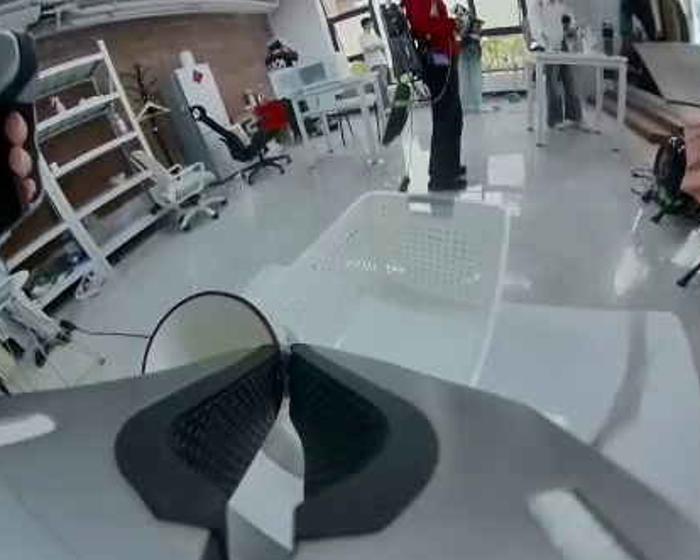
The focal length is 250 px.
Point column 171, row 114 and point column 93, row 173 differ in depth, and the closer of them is point column 93, row 173.
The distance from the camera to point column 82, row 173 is 1.6 m.
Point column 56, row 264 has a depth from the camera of 1.5 m.
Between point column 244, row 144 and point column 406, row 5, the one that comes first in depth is point column 406, row 5.
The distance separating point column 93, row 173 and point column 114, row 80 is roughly 1.1 m.
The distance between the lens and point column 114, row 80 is 1.2 m.
